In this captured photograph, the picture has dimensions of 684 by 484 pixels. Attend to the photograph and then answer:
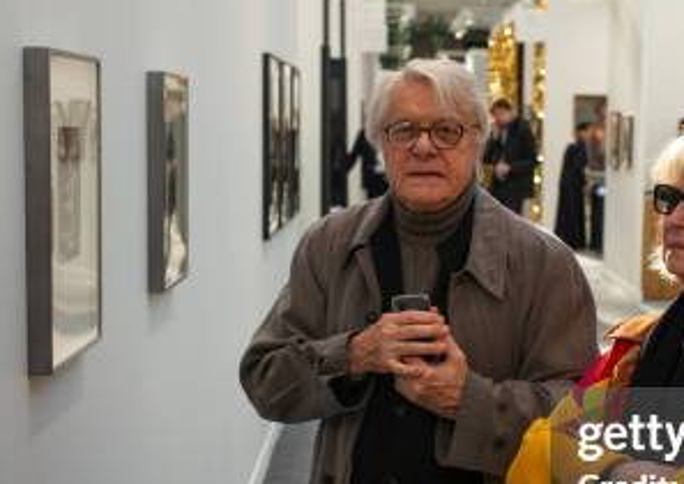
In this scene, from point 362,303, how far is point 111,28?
1.34 meters

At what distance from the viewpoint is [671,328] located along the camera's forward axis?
2.67m

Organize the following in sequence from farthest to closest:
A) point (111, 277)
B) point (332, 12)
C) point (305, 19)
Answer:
point (332, 12), point (305, 19), point (111, 277)

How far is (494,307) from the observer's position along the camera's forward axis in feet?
10.3

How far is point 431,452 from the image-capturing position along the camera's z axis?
3.08 metres

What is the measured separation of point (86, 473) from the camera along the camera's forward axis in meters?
3.82

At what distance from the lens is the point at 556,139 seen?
24.1m

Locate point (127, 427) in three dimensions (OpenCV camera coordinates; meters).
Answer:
(-0.59, 0.51, 4.41)

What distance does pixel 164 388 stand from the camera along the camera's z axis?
519 cm

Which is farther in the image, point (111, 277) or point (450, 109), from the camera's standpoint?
point (111, 277)

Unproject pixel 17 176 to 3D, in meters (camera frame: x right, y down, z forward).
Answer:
(-0.62, -0.13, 3.08)

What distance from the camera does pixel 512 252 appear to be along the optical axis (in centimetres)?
317

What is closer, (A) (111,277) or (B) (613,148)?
(A) (111,277)

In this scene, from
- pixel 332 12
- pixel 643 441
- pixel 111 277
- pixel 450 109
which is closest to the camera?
pixel 643 441

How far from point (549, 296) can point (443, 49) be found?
44460 millimetres

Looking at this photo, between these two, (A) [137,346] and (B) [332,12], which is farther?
(B) [332,12]

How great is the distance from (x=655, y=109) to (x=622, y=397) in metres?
14.6

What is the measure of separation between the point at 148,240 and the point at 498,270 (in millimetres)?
1990

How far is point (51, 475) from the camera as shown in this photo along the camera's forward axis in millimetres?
3416

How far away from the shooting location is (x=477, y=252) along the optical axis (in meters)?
3.13

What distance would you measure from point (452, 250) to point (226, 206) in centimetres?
413

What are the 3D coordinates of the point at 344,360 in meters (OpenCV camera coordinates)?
(0.00, 0.23, 3.02)

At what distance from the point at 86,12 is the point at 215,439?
10.5 feet
